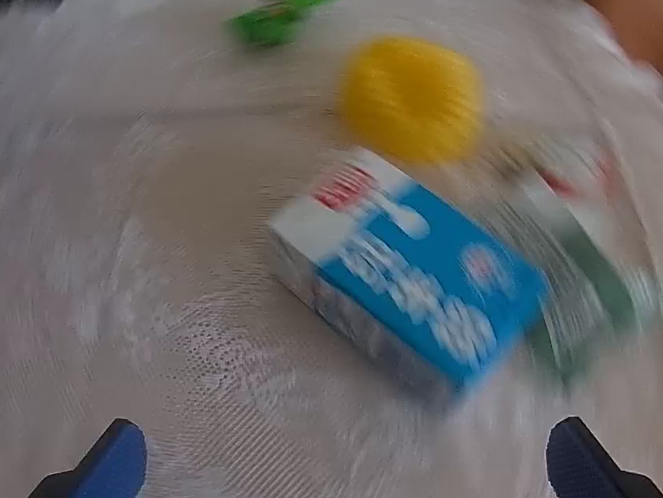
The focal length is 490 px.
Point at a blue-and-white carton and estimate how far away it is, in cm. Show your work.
Position in the image: (416, 281)
Edges: (309, 195), (503, 357)
Apparent size = sqrt((503 - 309)^2 + (357 - 195)^2) = 253 px
True size ≈ 10.3 cm
Depth = focal length * true size / apparent size = 490 * 10.3 / 253 = 19.9 cm
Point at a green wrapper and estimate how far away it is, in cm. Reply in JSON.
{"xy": [284, 6], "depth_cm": 28.5}
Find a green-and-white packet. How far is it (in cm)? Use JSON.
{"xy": [592, 273], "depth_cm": 19.6}
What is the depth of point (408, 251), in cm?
19.4
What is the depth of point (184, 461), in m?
0.189
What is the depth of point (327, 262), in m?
0.191
